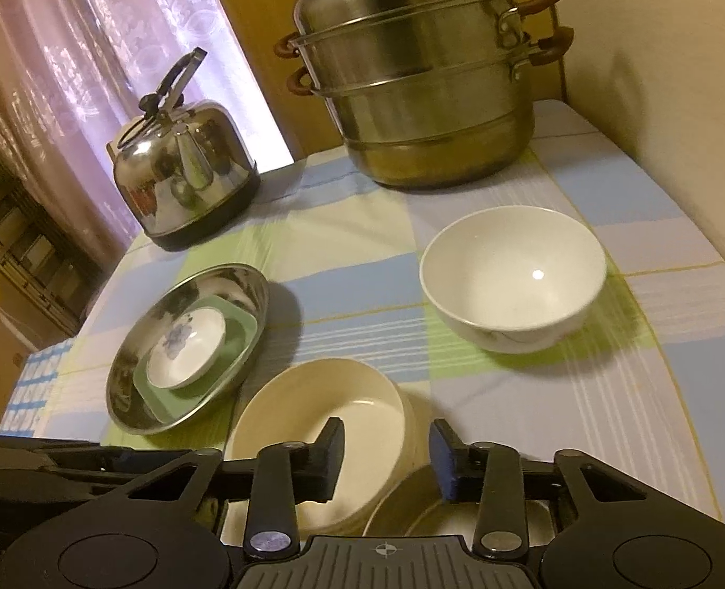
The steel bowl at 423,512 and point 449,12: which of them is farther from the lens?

point 449,12

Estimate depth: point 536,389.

approx. 23.6 cm

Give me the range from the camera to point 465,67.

approx. 33.4 cm

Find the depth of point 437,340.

approx. 29.5 cm

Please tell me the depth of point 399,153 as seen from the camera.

approx. 41.5 cm

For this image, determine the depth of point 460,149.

approx. 39.4 cm

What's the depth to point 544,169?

approx. 41.8 cm

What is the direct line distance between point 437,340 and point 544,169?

approx. 27.4 cm

